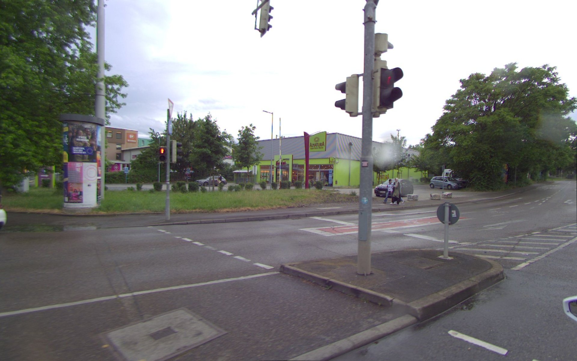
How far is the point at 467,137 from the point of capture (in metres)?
31.4

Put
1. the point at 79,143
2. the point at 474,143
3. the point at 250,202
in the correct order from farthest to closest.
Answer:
the point at 474,143 → the point at 250,202 → the point at 79,143

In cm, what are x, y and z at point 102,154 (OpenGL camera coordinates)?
(-990, 140, -1557)

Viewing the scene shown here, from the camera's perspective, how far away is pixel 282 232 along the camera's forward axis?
9226 millimetres

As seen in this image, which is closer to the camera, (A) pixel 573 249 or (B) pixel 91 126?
(A) pixel 573 249

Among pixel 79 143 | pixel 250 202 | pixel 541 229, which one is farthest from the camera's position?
pixel 250 202

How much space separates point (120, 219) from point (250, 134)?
61.6ft

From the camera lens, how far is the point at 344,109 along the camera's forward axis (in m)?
4.67

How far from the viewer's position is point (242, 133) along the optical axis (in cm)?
2831

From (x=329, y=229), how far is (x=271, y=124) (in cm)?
2351

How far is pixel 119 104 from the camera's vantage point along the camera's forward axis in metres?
16.9

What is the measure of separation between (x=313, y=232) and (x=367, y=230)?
508 centimetres

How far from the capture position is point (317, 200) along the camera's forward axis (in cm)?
1835

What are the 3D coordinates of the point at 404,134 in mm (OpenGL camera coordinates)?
(18105, 7408, -47157)

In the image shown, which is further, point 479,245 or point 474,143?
point 474,143

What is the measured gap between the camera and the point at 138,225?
10.5 metres

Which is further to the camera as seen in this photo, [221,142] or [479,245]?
[221,142]

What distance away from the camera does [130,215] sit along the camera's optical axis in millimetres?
12325

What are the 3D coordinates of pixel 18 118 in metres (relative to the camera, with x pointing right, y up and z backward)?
(-13.03, 2.97, -14.15)

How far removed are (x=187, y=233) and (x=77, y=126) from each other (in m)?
8.07

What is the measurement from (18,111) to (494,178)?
41.7 meters

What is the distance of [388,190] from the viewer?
20.1 metres

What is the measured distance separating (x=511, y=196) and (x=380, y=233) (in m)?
21.8
